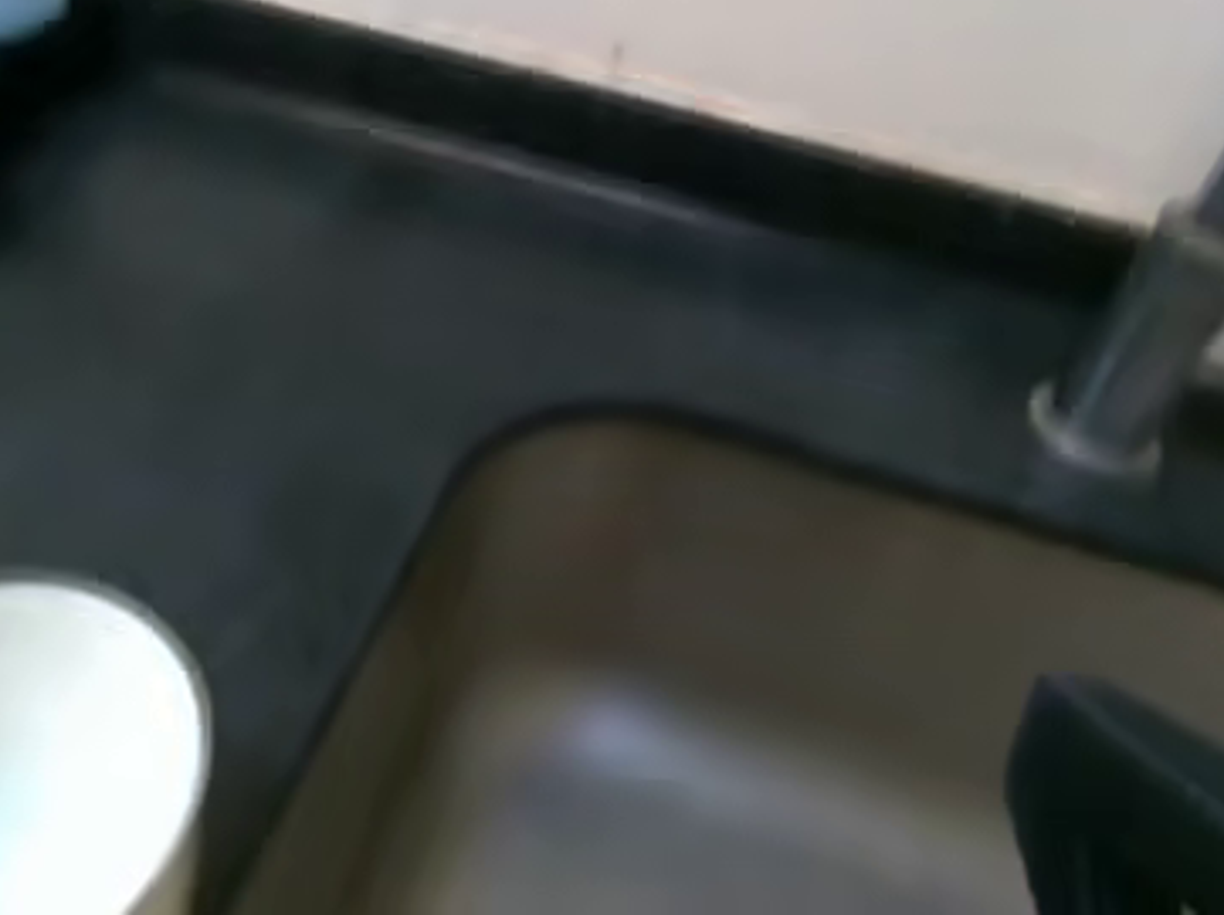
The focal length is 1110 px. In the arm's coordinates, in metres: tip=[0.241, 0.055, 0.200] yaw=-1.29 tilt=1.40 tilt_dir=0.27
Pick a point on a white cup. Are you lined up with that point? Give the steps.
White cup: pixel (45, 733)
Where the gripper would land if lowered vertically: below the image
Gap right in the image: about -0.068 m
Gap up in the image: about 0.047 m
Image right, in the arm's axes = (cos(yaw), sin(yaw)) = (cos(-1.29), sin(-1.29)) = (0.277, -0.961)
Image up, in the arm's axes = (-sin(yaw), cos(yaw)) = (0.961, 0.277)
Move = gap right * image right + gap up * image up = -0.068 * (0.277, -0.961) + 0.047 * (0.961, 0.277) = (0.026, 0.078) m
Target = tip + move = (0.241, 0.055) + (0.026, 0.078) = (0.267, 0.133) m
Length of the move = sqrt(0.026^2 + 0.078^2) = 0.082 m
Lined up (within 0.02 m)? 0.082 >= 0.02, so no
